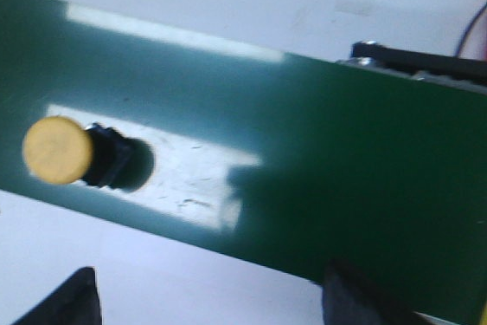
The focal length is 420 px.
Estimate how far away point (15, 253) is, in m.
0.391
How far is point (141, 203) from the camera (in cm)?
30.0
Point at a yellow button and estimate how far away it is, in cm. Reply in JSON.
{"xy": [57, 148], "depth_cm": 22.9}
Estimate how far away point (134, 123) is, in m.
0.299
